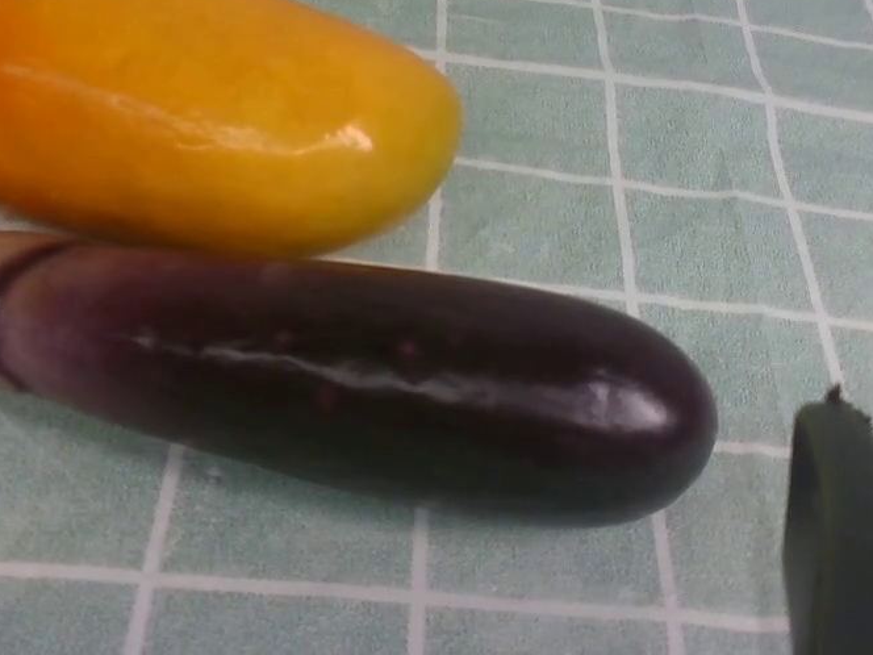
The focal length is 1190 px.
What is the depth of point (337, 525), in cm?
22.3
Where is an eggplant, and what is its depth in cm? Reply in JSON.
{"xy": [445, 389], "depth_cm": 19.9}
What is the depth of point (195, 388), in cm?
20.1
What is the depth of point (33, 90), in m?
0.23
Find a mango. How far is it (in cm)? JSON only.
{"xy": [136, 97], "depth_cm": 22.6}
